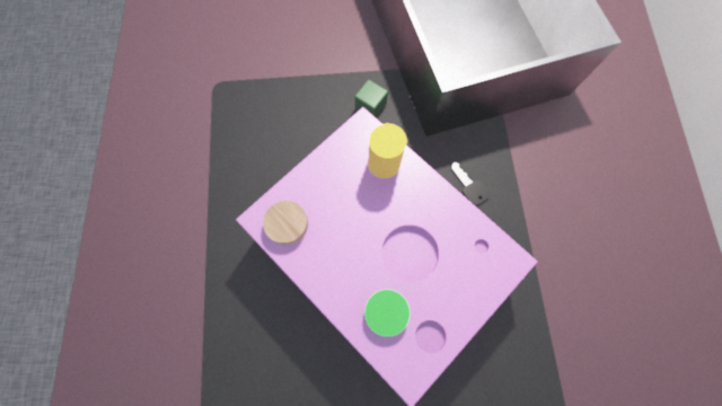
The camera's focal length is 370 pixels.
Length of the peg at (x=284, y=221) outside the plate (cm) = 1.0 cm
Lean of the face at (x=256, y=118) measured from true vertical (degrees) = 90 deg
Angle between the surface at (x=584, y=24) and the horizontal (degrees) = 90 deg
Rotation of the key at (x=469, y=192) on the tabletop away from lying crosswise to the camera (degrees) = 58 deg
